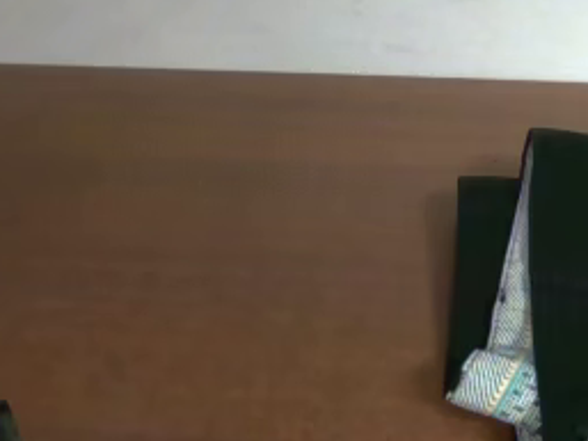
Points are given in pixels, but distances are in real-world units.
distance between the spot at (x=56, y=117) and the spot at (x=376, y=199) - 11 in
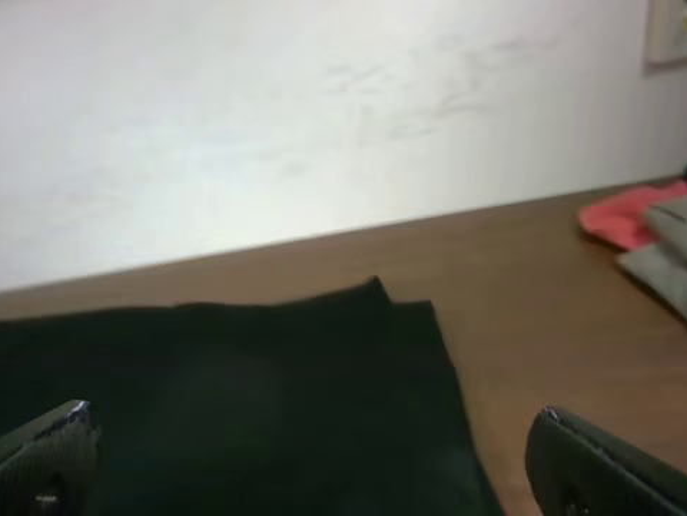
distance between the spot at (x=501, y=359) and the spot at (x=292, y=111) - 15 in
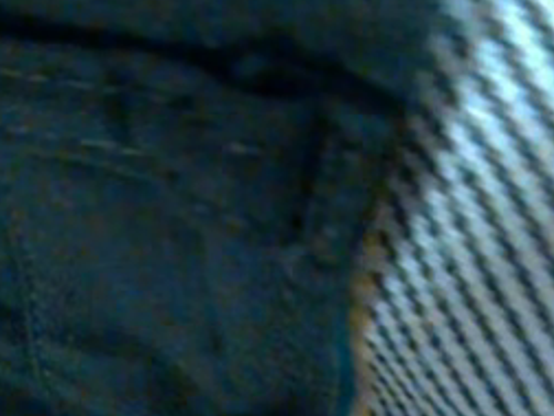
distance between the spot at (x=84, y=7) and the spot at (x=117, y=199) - 1 in
